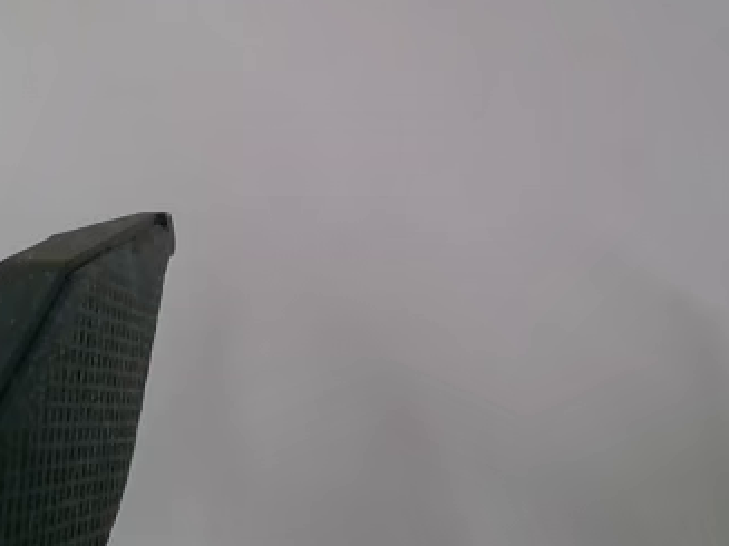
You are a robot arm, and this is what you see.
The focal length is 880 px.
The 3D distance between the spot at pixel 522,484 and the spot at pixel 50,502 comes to 6.8 centimeters.
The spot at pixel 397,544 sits 11.6 centimeters from the camera.
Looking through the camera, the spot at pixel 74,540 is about 7.6 centimeters away.
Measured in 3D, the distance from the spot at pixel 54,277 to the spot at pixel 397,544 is 6.1 centimeters.
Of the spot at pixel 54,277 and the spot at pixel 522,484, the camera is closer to the spot at pixel 54,277.
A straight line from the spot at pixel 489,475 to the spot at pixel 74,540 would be 6.1 centimeters long.
